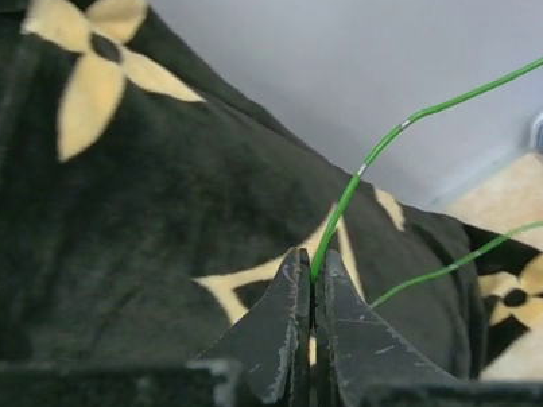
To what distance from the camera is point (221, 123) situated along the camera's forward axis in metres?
0.424

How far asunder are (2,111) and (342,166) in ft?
1.429

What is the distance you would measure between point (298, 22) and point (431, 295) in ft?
0.979

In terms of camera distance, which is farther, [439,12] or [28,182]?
[439,12]

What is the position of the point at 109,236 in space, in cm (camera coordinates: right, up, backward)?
(-9.9, -2.0, -36.8)

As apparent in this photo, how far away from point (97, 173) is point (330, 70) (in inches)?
13.30

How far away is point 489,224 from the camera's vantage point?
2.313 feet

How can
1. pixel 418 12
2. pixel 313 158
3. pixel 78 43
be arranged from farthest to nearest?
1. pixel 418 12
2. pixel 313 158
3. pixel 78 43

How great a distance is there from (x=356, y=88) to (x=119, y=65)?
1.077 feet

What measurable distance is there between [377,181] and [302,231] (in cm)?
33.2

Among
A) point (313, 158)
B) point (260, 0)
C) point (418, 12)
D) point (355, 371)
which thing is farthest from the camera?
point (418, 12)

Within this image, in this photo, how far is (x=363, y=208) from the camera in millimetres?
511

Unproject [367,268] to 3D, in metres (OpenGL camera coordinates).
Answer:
(0.078, -0.053, -0.468)

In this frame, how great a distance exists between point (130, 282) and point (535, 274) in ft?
1.490

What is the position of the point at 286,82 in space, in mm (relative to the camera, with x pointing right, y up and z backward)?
(17, 129, -620)

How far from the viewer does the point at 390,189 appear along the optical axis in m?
0.760

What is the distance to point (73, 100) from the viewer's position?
0.366 m

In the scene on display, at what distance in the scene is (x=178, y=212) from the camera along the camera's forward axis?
15.08 inches

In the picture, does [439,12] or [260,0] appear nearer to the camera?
[260,0]

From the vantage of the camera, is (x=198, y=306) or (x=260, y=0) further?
(x=260, y=0)

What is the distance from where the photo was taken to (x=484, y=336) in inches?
23.37

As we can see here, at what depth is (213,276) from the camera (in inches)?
15.64

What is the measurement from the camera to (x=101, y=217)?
0.367m
